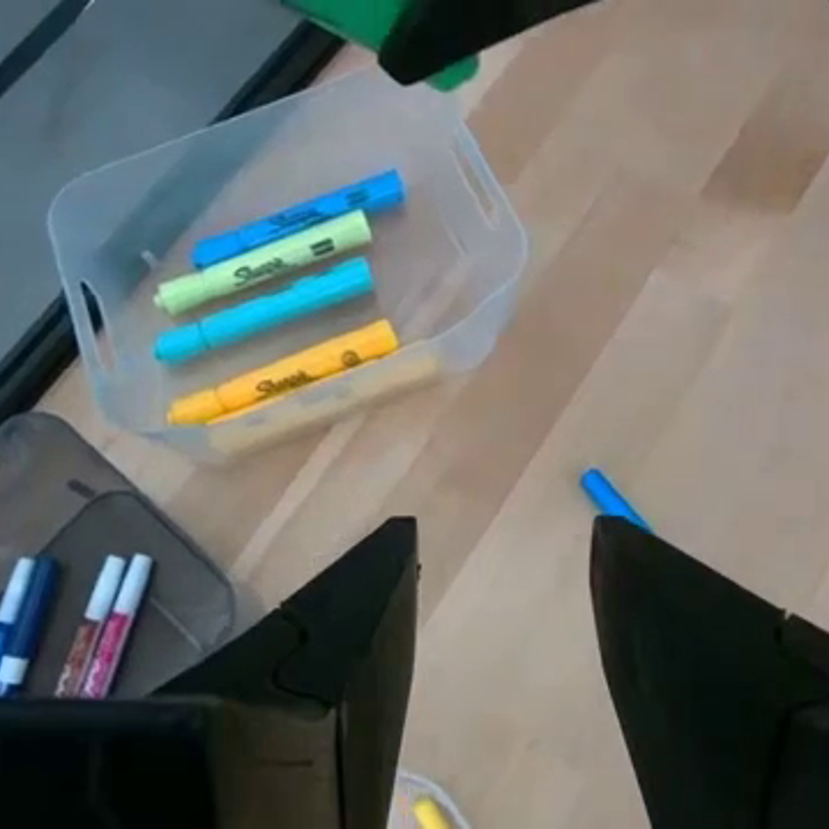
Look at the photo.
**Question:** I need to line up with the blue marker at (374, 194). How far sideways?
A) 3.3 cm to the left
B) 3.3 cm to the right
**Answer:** A) 3.3 cm to the left

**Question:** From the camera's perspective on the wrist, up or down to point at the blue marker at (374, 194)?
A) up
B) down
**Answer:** A) up

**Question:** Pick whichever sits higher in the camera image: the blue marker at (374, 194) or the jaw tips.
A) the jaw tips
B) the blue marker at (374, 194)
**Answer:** B) the blue marker at (374, 194)

